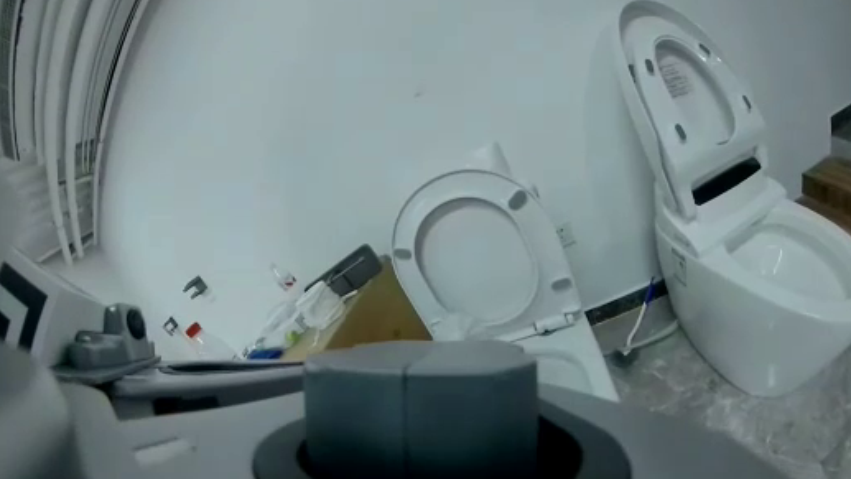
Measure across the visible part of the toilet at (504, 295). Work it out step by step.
Actual span ~ 34.1 cm
Endpoints: (428, 325), (570, 271)
Span in pixels = sqrt((570 - 428)**2 + (325 - 271)**2) = 152 px
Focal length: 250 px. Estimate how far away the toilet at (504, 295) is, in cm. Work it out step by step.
Distance from the camera = focal length * actual span / span in pixels = 250 * 34.1 / 152 = 56.1 cm
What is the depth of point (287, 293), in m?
0.98
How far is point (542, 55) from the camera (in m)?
0.54
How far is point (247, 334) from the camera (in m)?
1.18
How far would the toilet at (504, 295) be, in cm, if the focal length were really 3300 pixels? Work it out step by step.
Distance from the camera = focal length * actual span / span in pixels = 3300 * 34.1 / 152 = 740.3 cm
